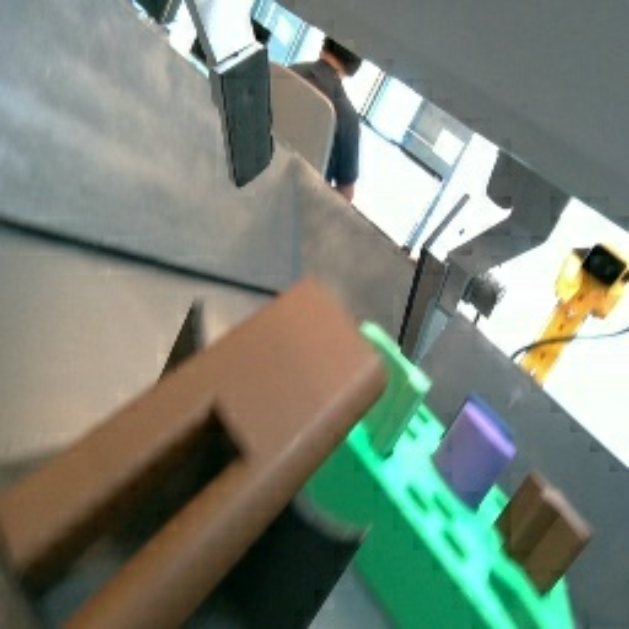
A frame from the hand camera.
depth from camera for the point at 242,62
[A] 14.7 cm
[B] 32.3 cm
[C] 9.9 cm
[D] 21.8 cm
A
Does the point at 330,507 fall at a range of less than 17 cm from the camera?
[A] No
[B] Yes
A
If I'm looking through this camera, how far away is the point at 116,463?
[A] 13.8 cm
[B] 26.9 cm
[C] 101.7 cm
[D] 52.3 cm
A
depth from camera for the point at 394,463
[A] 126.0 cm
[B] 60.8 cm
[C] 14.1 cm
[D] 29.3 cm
D
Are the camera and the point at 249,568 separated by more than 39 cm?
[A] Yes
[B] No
B
